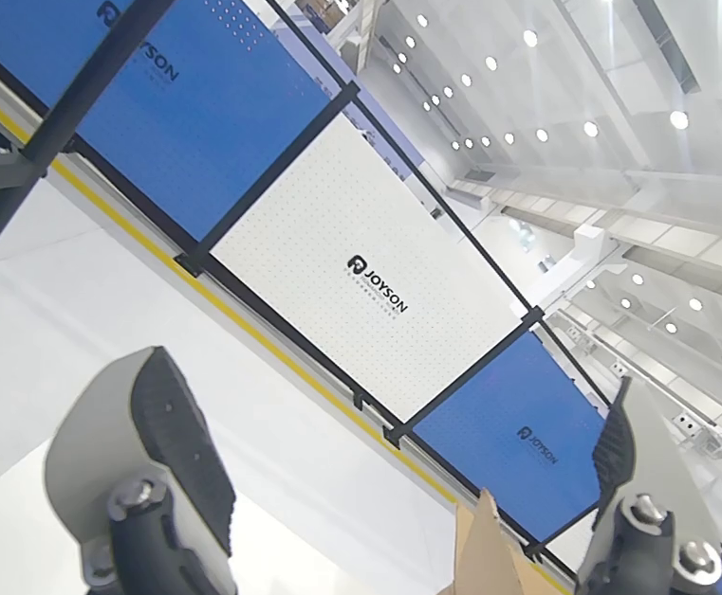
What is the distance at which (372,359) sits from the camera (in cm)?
253.8

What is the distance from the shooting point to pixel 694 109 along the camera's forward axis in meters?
7.769

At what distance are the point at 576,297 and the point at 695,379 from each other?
10.310 feet

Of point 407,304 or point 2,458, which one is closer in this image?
point 2,458

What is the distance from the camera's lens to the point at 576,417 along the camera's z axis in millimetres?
2673

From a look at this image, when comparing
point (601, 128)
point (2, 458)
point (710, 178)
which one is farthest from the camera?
point (601, 128)

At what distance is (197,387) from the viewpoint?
5.493ft

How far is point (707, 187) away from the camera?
27.524ft

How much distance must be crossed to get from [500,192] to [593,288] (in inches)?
123.87

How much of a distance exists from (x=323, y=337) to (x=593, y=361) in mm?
8798

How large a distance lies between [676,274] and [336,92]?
9844 millimetres

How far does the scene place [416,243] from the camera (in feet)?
7.702

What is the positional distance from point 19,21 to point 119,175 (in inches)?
26.34

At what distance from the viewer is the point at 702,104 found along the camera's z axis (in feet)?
24.878

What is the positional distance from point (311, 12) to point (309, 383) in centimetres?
1126.0

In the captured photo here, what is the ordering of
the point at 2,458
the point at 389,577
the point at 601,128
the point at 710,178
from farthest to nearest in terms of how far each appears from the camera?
the point at 601,128
the point at 710,178
the point at 389,577
the point at 2,458

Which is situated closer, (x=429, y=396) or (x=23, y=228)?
(x=23, y=228)

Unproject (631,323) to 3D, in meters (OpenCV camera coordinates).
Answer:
(6.153, 0.555, 9.838)

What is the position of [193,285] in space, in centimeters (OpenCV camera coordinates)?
(-80.1, -5.4, 225.6)

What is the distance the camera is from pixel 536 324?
2575 mm

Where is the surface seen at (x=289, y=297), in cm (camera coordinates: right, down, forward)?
(-36.5, 0.0, 241.4)

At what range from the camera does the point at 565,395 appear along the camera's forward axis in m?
2.634

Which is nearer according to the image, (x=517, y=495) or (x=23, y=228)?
(x=23, y=228)
